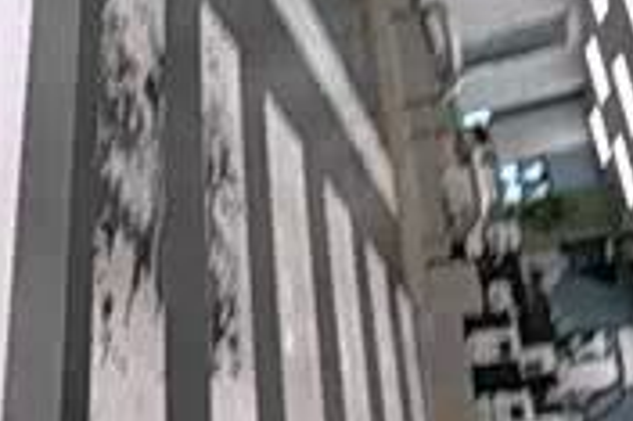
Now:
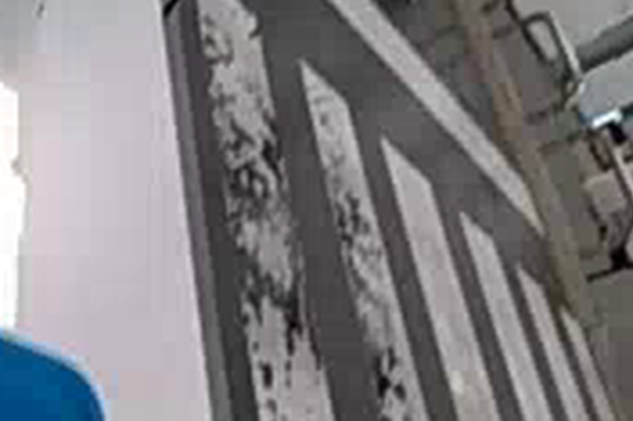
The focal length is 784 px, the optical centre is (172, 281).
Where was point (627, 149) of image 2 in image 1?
[487, 149]
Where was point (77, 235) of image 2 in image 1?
out of view
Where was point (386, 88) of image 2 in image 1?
[280, 45]
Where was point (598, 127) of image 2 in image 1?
[466, 125]
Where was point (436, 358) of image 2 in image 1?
[274, 316]
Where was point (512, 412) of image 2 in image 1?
[333, 375]
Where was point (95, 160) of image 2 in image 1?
out of view
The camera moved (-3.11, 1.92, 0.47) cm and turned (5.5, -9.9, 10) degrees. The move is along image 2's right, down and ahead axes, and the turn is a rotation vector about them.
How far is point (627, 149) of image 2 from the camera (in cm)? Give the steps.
Match in image 1: (487, 149)
Lens distortion: small
Corrected for the turn = (487, 149) rotated by (-5.5, 9.9, -10) degrees = (626, 149)
Shift in x = 626 - 627 = -1 px, too small to triangulate
Depth ≈ 669.3 cm
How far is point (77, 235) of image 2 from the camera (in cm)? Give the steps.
Match in image 1: out of view, so can't triangulate
Depth ≈ 46.9 cm
